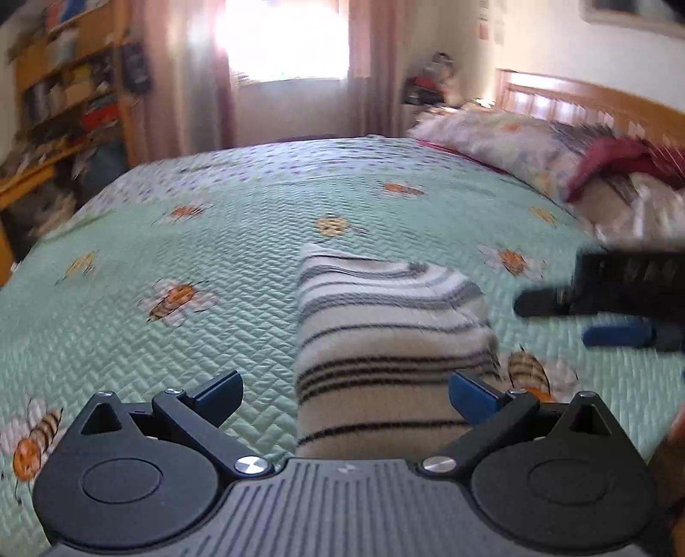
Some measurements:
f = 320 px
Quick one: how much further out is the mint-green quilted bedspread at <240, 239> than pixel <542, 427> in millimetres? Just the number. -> 497
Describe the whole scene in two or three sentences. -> A bedroom seen from a gripper camera, with a folded cream garment with dark stripes lying on a pale green quilted bedspread printed with flowers and bees. Pillows and some bunched-up fabric sit by the wooden headboard on the right. Behind the bed are a bright window with pinkish curtains and a cluttered wooden shelf unit on the left.
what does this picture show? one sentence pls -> A black gripper with blue-tipped fingers is in front of a folded striped garment on a bed in a bedroom.
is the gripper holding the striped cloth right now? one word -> No
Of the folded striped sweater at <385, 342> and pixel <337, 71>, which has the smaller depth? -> folded striped sweater at <385, 342>
